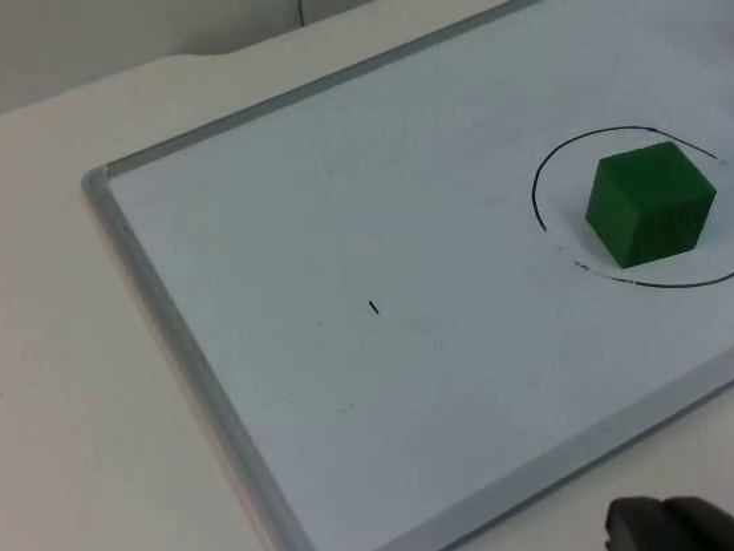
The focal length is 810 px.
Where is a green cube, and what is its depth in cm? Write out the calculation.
Position in the image: (652, 198)
Edge pixels: (588, 220), (711, 187)
Size in pixels = √((711 − 588)² + (220 − 187)²) = 127 px
Real size ≈ 7.4 cm
Distance = focal length × real size ÷ size in pixels = 810 × 7.4 ÷ 127 = 47.2 cm
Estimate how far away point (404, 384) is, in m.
0.472
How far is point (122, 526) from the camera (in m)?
0.434
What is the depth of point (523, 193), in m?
0.564
